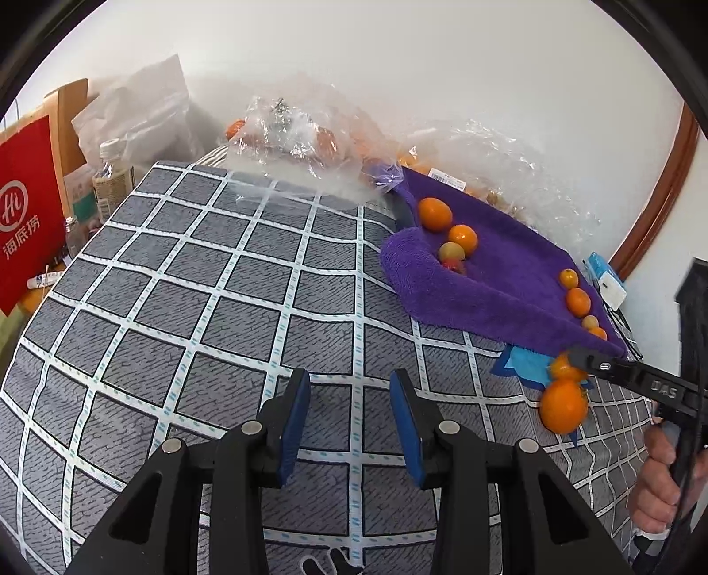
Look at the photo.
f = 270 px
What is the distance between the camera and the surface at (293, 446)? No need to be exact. 0.08m
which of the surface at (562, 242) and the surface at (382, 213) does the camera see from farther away the surface at (562, 242)
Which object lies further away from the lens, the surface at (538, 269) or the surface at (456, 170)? the surface at (456, 170)
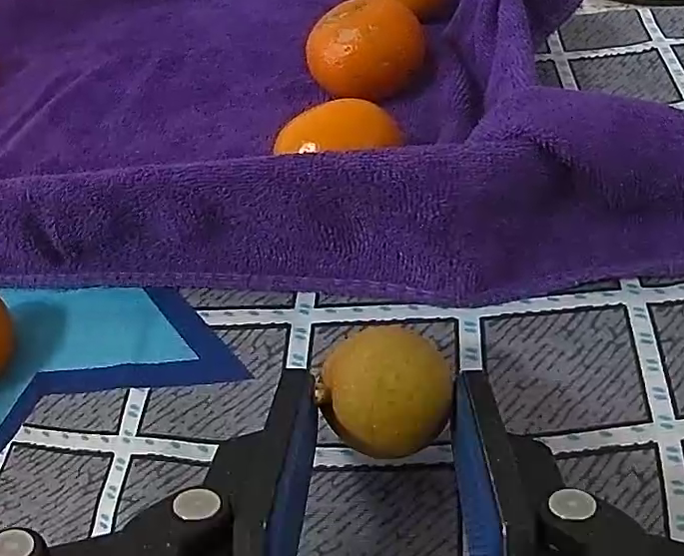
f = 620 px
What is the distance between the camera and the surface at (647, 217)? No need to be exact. 0.14m
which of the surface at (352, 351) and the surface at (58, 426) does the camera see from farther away the surface at (58, 426)
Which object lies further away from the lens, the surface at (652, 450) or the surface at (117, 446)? the surface at (117, 446)
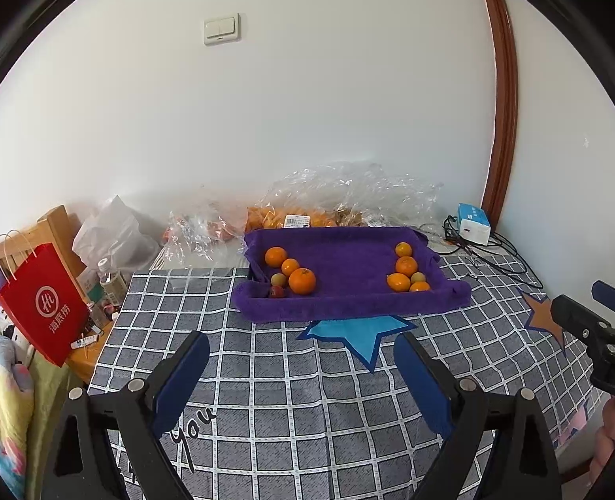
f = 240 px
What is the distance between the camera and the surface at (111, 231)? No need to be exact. 0.45m
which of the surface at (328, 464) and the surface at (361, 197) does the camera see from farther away the surface at (361, 197)
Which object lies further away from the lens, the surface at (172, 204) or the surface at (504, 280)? the surface at (172, 204)
